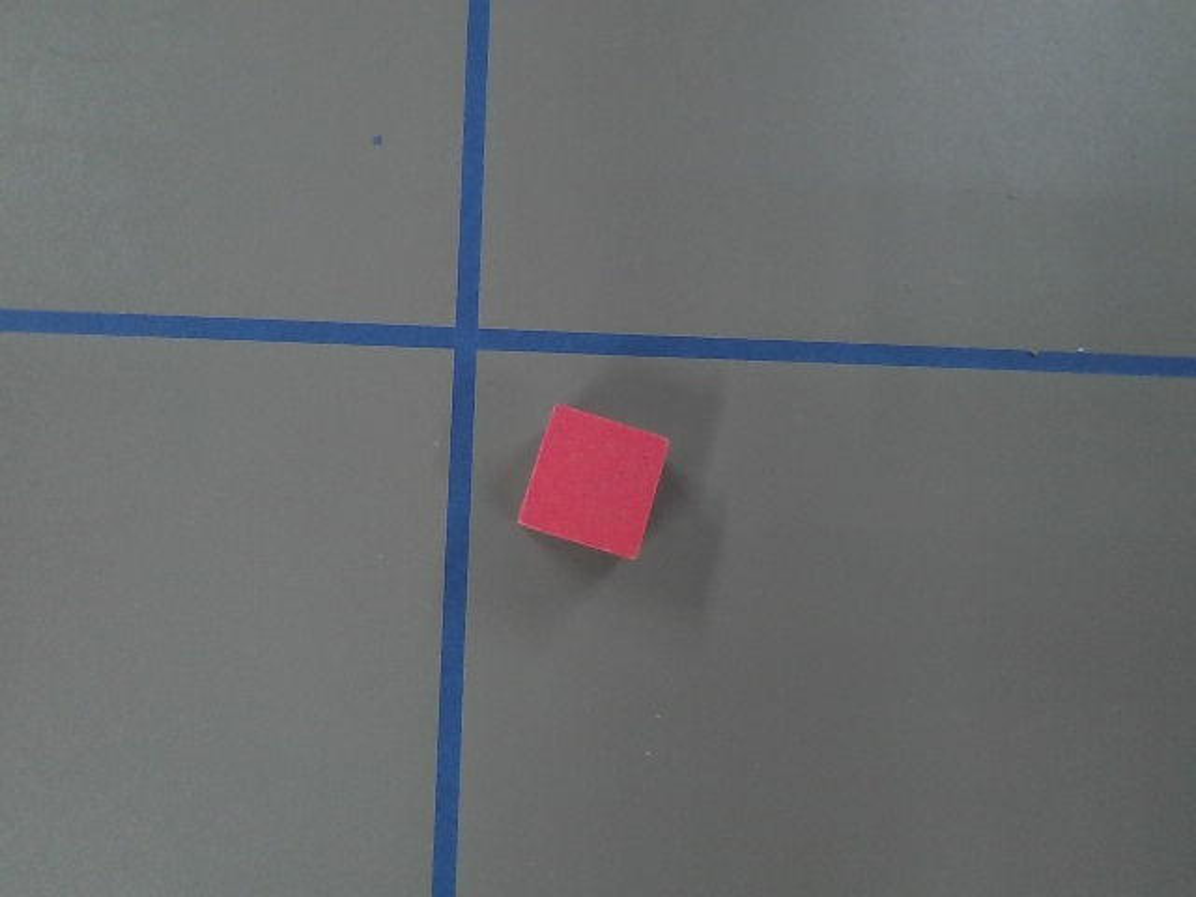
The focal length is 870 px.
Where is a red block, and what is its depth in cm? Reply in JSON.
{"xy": [600, 466], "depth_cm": 34.5}
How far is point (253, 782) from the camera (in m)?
0.374
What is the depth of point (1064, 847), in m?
0.396
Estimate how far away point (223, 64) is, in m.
0.400
